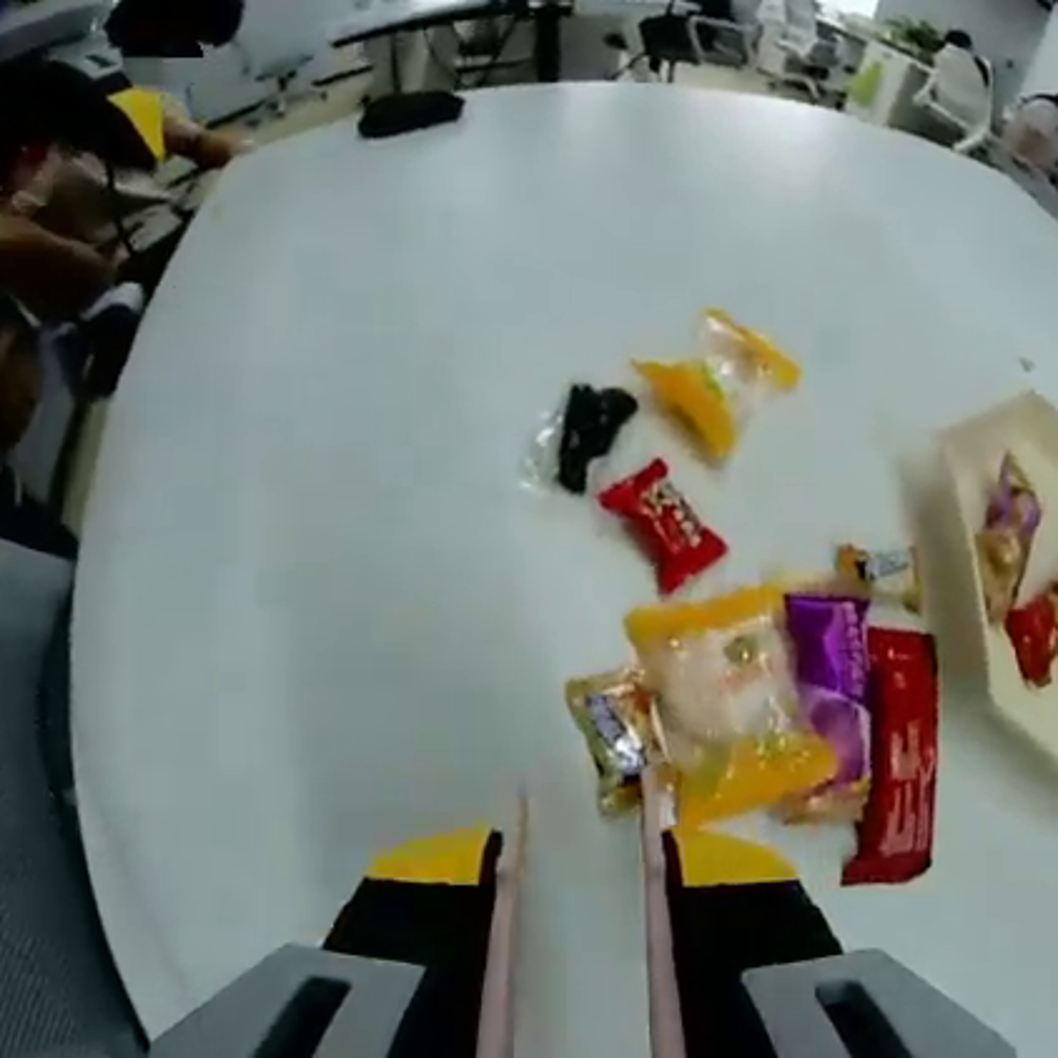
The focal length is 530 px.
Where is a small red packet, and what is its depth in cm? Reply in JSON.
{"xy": [901, 811], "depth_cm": 14.8}
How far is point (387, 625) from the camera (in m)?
0.17
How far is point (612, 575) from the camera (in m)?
0.18
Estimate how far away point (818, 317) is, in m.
0.24
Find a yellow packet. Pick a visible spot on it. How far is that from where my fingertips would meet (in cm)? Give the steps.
Where the fingertips would meet: at (627, 801), depth: about 12.8 cm
Yellow packet: at (715, 660), depth: about 15.9 cm
Ahead = object depth - fingertip depth = 15.9 - 12.8 = 3.1 cm
Right of the fingertips: about 3.0 cm
Down from the fingertips: about -3.2 cm
Total distance = sqrt(ahead^2 + right^2 + down^2) = sqrt(3.1^2 + 3.0^2 + (-3.2)^2) = 5.4 cm
